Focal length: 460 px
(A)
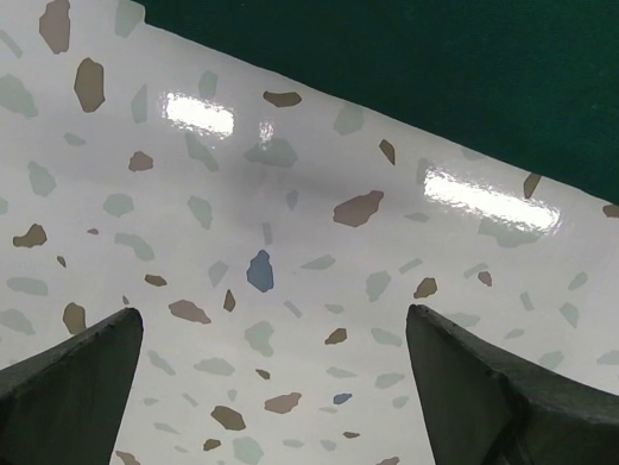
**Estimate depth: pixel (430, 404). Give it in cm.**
About 12.3 cm.

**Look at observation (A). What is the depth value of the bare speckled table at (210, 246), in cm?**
About 20.6 cm.

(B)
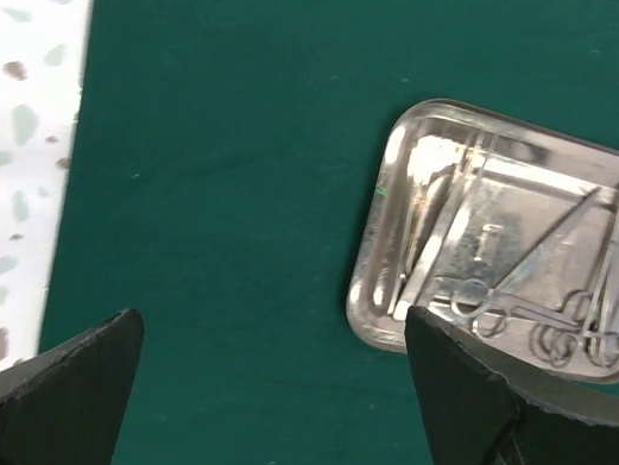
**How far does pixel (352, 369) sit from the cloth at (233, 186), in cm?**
About 14.8 cm.

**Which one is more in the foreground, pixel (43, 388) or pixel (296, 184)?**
Pixel (43, 388).

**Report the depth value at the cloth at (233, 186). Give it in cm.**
About 28.0 cm.

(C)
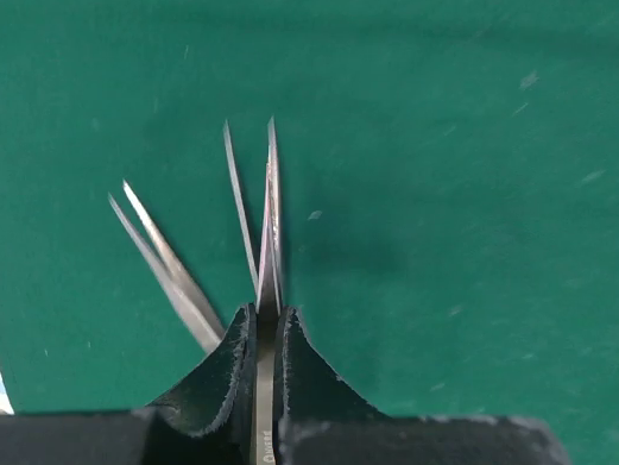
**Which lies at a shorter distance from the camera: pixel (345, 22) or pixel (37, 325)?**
Pixel (345, 22).

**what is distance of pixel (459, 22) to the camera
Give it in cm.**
About 13.2 cm.

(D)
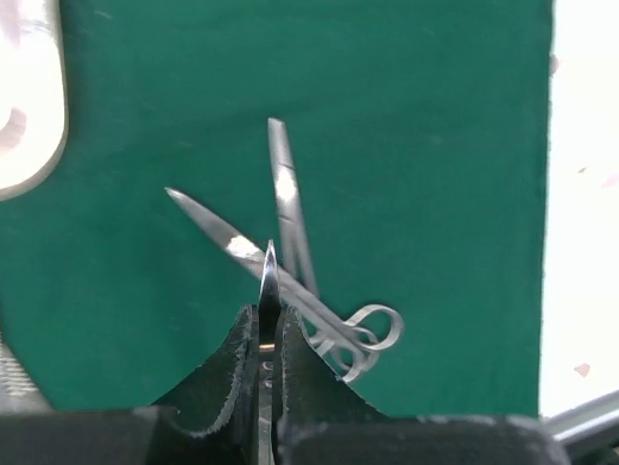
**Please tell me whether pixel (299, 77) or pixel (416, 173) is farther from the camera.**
Pixel (416, 173).

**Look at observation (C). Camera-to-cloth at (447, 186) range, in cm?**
About 15.4 cm.

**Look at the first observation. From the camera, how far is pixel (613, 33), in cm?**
About 15.1 cm.

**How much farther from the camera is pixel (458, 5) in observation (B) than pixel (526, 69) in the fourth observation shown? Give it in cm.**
7.7 cm.

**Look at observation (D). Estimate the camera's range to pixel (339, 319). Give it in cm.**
About 23.5 cm.

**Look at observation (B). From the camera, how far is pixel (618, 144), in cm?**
About 32.9 cm.

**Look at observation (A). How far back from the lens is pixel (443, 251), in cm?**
About 19.7 cm.

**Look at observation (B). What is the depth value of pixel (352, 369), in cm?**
About 31.7 cm.

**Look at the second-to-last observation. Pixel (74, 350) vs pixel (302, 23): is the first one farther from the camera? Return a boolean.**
True

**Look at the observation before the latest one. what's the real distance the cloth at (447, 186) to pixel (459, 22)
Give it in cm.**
About 5.0 cm.

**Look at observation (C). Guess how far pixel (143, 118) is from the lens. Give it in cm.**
About 15.7 cm.

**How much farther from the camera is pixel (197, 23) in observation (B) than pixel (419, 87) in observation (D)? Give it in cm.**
5.9 cm.

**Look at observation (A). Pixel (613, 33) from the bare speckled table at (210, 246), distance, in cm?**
About 16.9 cm.

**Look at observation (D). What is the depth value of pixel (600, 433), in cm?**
About 32.5 cm.

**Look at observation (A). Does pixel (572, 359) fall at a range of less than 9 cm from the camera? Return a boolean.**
False

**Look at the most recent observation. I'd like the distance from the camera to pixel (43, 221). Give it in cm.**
About 18.4 cm.

